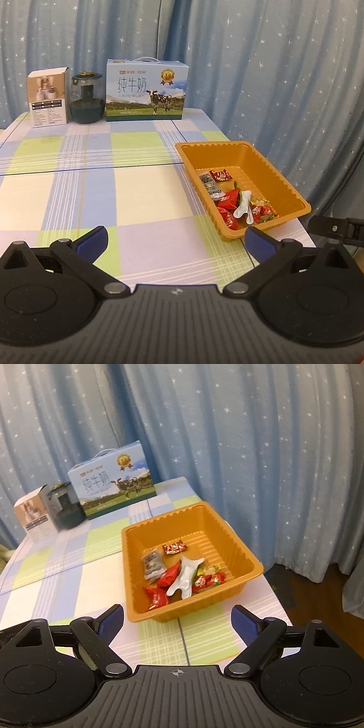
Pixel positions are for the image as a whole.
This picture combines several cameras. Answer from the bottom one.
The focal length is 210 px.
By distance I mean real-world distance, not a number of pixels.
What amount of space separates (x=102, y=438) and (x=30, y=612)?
69.4 cm

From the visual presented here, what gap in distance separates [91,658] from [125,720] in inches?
1.20

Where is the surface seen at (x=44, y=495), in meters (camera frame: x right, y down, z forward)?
(-0.531, -0.204, 0.679)

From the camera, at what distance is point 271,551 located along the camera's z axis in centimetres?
121.8

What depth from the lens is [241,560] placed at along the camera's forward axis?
14.17 inches

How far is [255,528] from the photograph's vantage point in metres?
1.035

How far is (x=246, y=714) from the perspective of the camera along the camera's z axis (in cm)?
3.7

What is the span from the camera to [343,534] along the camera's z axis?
1.044 m

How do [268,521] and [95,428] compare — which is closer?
[95,428]

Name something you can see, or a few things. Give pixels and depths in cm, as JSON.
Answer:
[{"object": "snacks", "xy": [180, 578], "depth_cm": 38.4}, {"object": "orange plastic tray", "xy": [244, 557], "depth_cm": 34.4}]

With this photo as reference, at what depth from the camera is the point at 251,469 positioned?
854 millimetres

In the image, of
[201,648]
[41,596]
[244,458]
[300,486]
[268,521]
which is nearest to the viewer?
[201,648]

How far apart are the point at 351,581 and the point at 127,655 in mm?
1278

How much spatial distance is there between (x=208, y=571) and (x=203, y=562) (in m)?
0.046

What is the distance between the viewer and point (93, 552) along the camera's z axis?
565 mm

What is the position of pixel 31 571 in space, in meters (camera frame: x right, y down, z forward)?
(-0.496, 0.079, 0.564)

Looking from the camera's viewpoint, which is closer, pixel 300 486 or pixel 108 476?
pixel 108 476

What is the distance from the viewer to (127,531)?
19.23 inches
